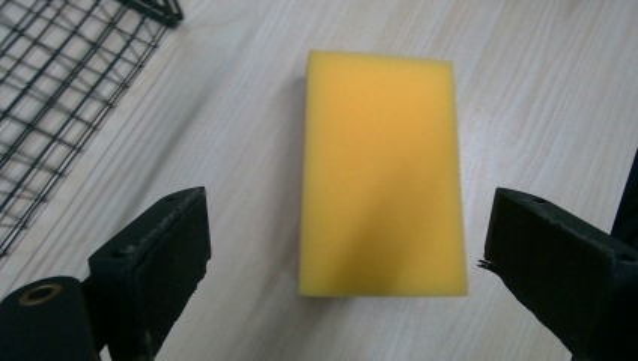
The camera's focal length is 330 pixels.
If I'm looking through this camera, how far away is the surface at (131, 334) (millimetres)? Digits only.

61

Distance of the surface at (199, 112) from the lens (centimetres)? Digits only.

16.8

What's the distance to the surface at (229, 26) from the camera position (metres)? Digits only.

0.178

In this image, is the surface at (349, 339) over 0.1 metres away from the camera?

Yes.

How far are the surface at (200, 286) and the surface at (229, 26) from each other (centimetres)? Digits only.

13.7

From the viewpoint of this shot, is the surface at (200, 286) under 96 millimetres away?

No.

